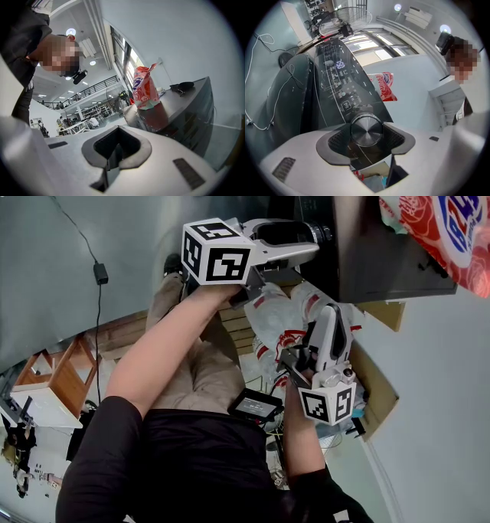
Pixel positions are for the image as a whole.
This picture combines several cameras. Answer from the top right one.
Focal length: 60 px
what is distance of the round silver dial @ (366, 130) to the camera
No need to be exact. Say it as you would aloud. four inches
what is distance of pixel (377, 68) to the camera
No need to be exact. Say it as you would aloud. forty-three inches
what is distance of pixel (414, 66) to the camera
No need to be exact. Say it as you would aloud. forty-seven inches
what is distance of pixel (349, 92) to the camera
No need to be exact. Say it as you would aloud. five inches
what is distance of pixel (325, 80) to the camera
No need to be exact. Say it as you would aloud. five inches
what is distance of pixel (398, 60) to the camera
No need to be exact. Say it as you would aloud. forty-seven inches
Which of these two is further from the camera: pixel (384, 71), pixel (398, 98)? pixel (384, 71)
